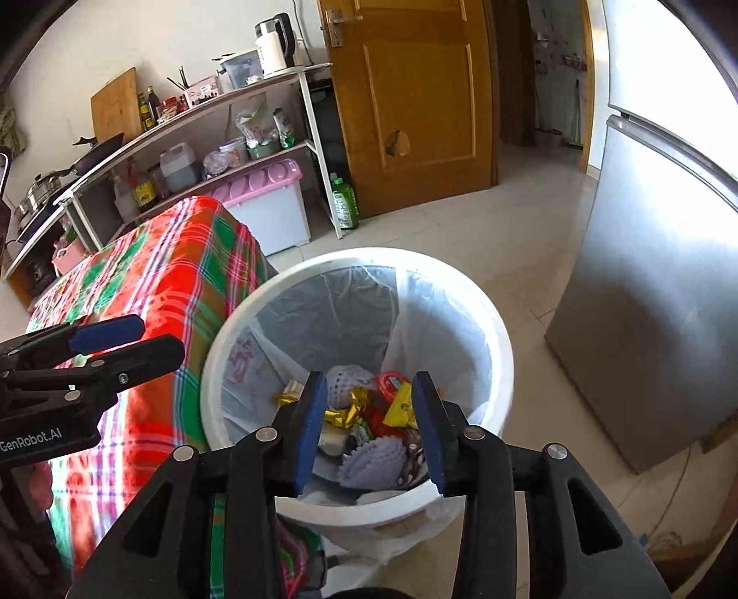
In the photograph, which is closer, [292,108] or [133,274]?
[133,274]

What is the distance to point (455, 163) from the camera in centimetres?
121.2

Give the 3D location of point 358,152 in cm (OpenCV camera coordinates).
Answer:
(-3.4, -66.0, 105.7)

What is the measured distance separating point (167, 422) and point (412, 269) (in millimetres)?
242

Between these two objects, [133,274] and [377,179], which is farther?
[377,179]

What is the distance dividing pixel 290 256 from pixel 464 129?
1013 millimetres

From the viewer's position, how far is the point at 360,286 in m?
0.30

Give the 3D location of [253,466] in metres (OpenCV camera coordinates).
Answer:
(-0.029, 0.040, 0.061)

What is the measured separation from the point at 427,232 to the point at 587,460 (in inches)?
39.78

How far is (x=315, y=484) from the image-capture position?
0.749 feet

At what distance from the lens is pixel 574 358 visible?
0.55 meters

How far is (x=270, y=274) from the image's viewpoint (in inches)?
21.05

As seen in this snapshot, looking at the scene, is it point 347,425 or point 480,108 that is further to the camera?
point 480,108

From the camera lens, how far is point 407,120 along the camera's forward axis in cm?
100.7

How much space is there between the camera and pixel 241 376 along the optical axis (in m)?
0.24

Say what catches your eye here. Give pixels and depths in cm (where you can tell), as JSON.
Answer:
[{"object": "green bottle", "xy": [343, 202], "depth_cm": 112.3}, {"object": "kettle", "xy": [274, 44]}, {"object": "bin", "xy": [461, 286], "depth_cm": 23.0}, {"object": "shelf rack", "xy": [207, 120], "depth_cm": 96.9}, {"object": "pink-lidded box", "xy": [267, 202], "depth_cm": 99.4}, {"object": "wrappers", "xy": [401, 407], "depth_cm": 29.8}]

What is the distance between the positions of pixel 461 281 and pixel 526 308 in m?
0.70

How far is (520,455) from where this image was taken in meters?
0.07
